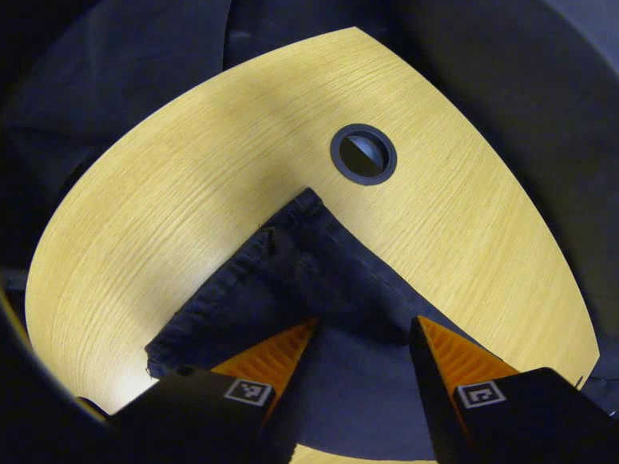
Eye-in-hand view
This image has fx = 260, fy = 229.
The straight-line distance between the wooden table at pixel (201,152) and the spot at (486,335) is 38.2 centimeters.
The spot at (261,295) sits 18.7 centimeters from the camera.
The straight-line distance between the spot at (261,295) and the spot at (315,118) is 19.3 centimeters.
The depth of the wooden table at pixel (201,152) is 20.9 centimeters.
The range from the camera to the spot at (363,91) is 25.4 centimeters.
The image puts the spot at (410,193) at a depth of 24.4 centimeters.
